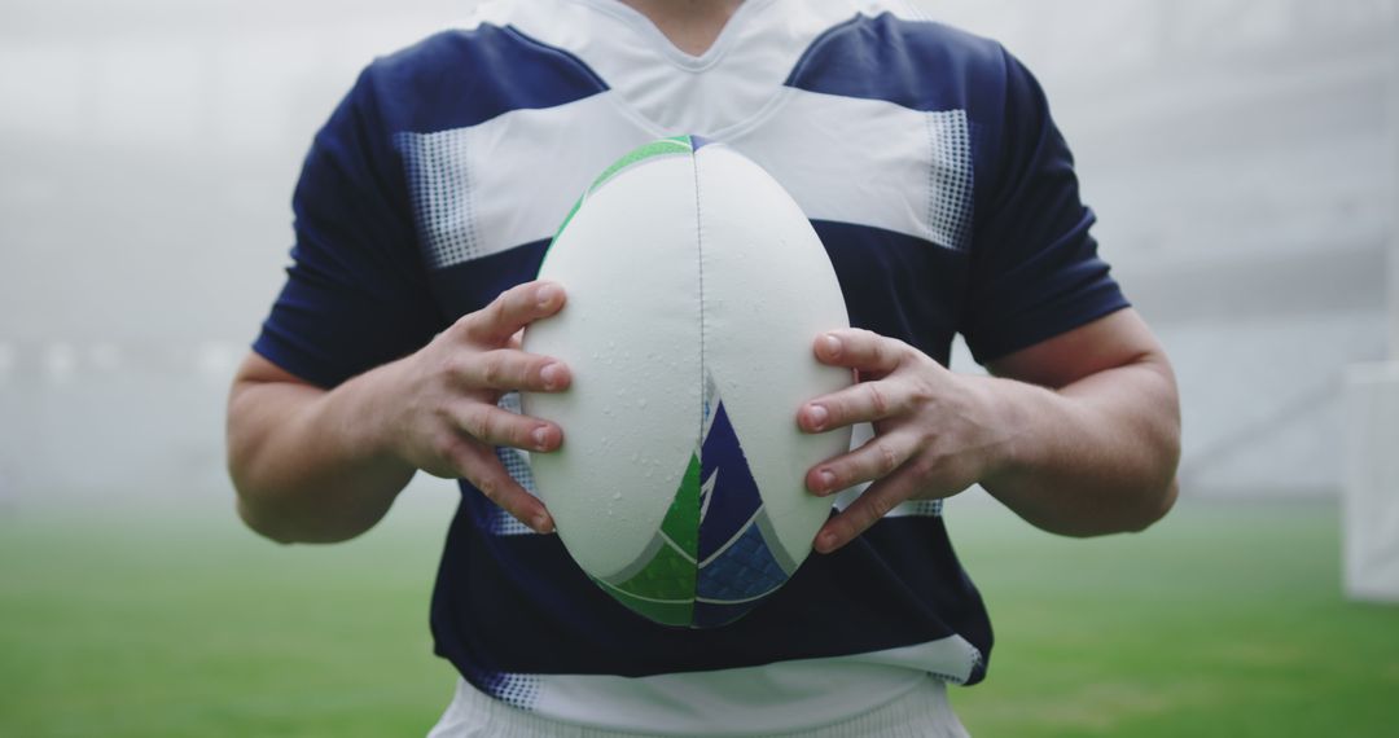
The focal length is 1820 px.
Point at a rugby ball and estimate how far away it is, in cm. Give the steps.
Position in the image: (685, 383)
Opposite edges: (685, 136), (685, 622)
Apparent size = 622 - 136 = 486 px
True size ≈ 28.0 cm
Depth = focal length · true size / apparent size = 1820 · 28.0 / 486 = 104.9 cm
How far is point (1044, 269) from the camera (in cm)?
120.4
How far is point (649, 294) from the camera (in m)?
1.042
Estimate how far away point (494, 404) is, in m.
1.019
